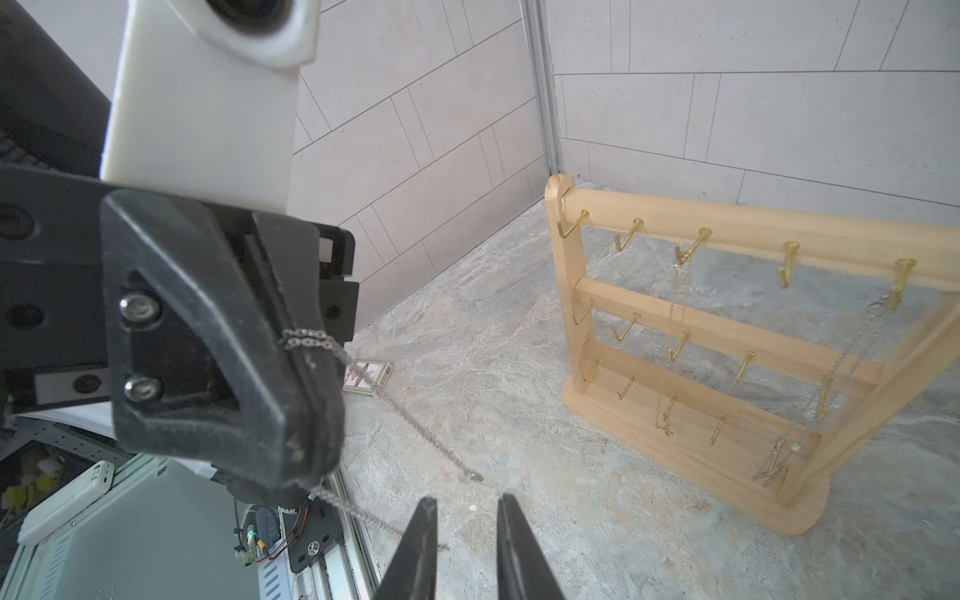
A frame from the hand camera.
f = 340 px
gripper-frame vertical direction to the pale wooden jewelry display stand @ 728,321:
Down.
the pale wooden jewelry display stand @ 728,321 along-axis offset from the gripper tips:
0.166 m.
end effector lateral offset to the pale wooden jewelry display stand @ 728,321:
Right by 0.198 m.
